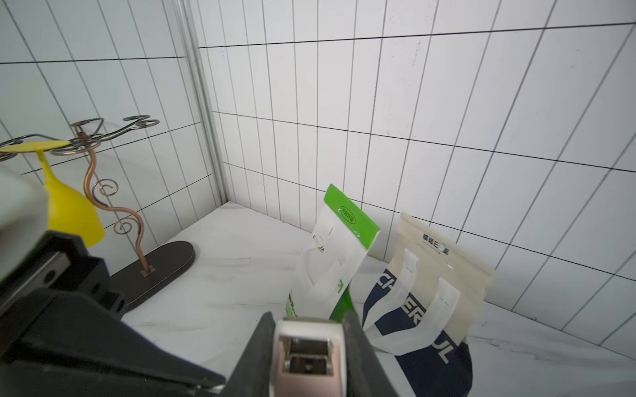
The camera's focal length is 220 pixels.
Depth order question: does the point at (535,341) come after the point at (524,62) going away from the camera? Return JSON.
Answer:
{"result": true}
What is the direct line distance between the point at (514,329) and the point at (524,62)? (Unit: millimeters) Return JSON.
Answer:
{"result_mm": 434}
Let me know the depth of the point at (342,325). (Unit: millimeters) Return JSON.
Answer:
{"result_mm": 82}
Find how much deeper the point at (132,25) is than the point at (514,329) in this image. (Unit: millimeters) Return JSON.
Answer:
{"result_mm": 89}
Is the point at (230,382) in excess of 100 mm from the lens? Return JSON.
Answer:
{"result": false}
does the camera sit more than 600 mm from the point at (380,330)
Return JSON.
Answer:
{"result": false}
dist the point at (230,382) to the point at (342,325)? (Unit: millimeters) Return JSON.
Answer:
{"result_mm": 42}
